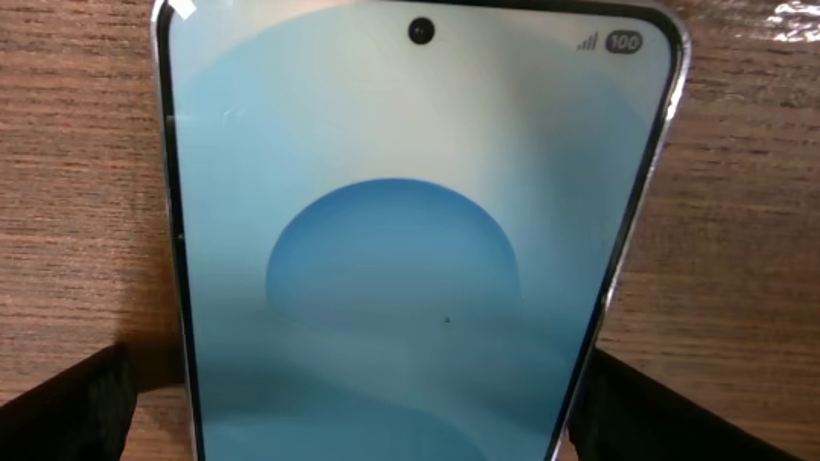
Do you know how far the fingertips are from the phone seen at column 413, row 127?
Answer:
I estimate 51 millimeters.
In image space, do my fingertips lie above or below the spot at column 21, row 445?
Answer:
The fingertips appear above the spot at column 21, row 445 in the picture.
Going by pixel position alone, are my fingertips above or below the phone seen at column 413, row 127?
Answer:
The fingertips appear below the phone seen at column 413, row 127 in the frame.
